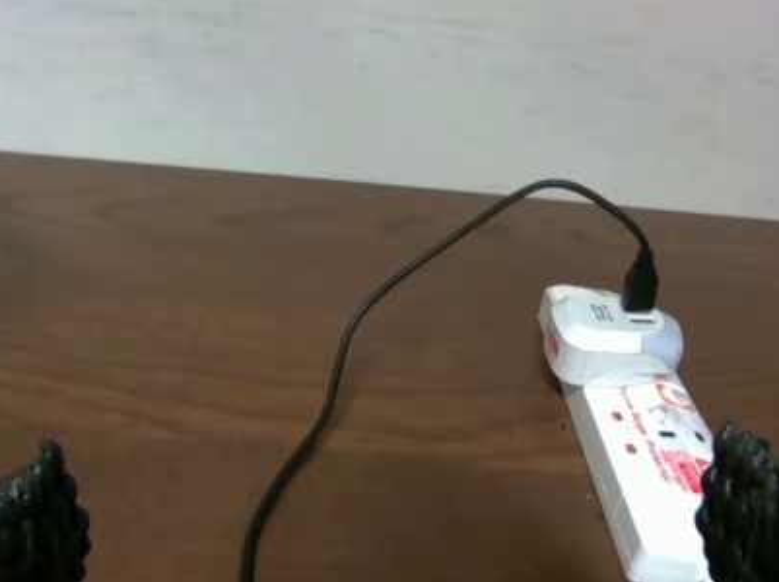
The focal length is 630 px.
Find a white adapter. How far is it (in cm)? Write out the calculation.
Location: (610, 350)
Endpoints: (584, 456), (698, 415)
Size in pixels = sqrt((698 - 584)^2 + (456 - 415)^2) = 121 px
Actual size: about 5.9 cm
Distance = focal length * actual size / size in pixels = 630 * 5.9 / 121 = 30.7 cm
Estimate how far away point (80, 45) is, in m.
0.559
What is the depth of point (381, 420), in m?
0.338
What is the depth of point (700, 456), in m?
0.288
